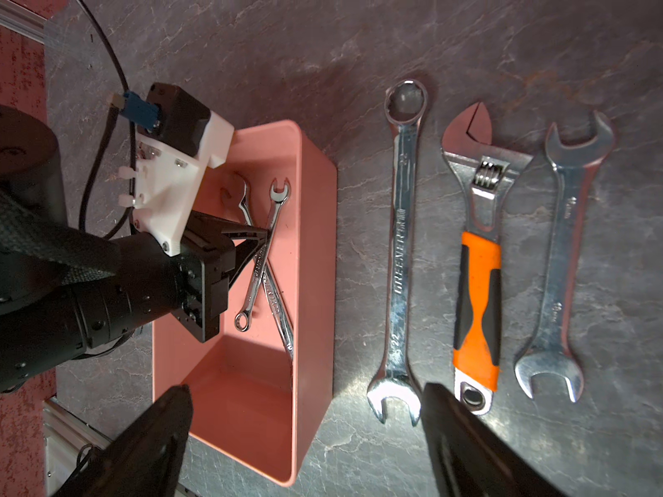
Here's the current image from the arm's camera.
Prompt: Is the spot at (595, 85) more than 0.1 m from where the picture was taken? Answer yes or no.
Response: yes

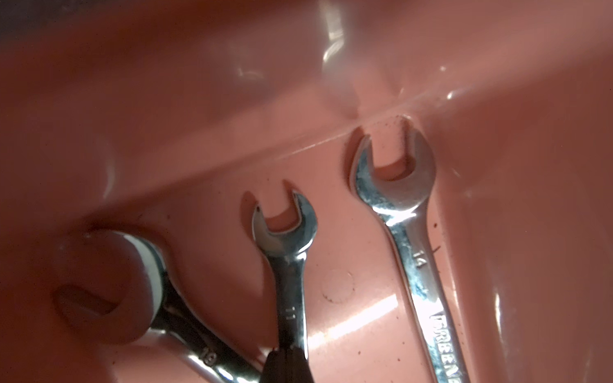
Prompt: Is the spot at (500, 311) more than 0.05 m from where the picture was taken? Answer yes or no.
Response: yes

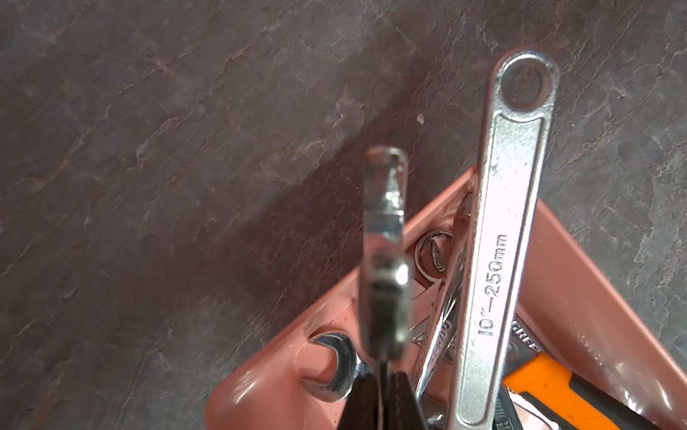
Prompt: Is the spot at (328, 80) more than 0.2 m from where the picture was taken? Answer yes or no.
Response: yes

